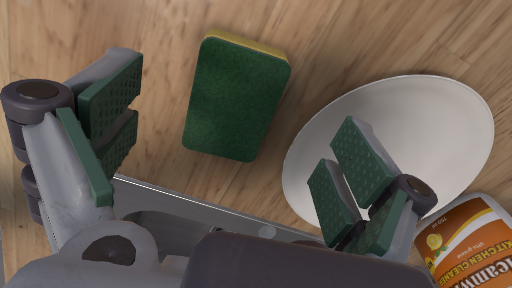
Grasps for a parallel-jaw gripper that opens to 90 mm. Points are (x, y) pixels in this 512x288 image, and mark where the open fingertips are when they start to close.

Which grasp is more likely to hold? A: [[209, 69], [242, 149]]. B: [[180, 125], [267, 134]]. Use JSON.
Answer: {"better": "B", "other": "finger_hits_object"}

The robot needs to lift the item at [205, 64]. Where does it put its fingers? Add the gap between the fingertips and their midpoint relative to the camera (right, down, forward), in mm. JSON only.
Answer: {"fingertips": [[181, 81], [281, 109]], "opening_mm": 87, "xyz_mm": [-19, -40, 221]}

